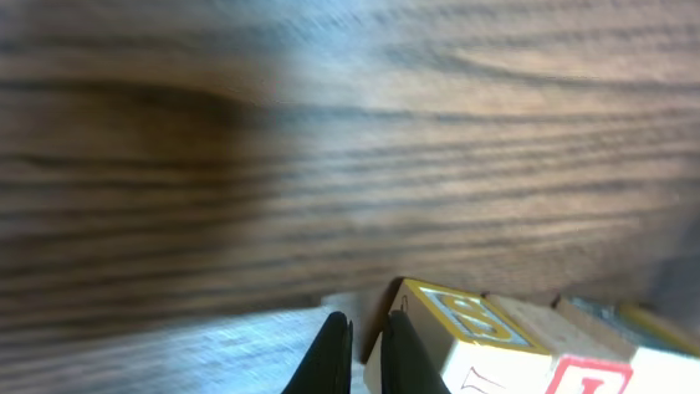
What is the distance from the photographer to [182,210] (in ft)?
0.292

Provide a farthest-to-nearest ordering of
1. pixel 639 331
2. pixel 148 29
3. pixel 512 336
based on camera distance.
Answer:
1. pixel 639 331
2. pixel 512 336
3. pixel 148 29

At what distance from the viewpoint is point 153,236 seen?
89 mm

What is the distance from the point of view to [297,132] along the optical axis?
0.091m

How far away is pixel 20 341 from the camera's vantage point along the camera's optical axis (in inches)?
3.43

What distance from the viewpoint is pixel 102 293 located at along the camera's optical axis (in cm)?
8.9

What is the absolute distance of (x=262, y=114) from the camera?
8.8cm

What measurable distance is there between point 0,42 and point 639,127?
0.521ft

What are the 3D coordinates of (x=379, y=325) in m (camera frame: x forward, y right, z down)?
(0.113, 0.008, 0.036)

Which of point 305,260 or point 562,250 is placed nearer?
point 305,260

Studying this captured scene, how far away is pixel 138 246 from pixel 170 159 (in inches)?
0.81

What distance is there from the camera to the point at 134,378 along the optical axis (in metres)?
0.097

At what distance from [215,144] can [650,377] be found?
130mm

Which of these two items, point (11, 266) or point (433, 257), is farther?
point (433, 257)

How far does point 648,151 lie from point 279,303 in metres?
0.122

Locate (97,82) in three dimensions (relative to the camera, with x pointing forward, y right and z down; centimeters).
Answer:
(7.8, -4.8, -2.2)

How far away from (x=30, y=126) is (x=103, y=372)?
5.6 cm

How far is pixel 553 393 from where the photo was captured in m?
0.099

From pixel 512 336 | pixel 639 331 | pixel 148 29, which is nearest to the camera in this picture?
pixel 148 29

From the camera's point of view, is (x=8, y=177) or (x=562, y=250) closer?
(x=8, y=177)

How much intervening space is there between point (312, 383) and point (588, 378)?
3.15 inches

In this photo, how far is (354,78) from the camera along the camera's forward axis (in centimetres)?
9.2

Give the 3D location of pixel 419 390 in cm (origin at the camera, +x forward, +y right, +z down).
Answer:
(6.1, 1.1, 2.9)
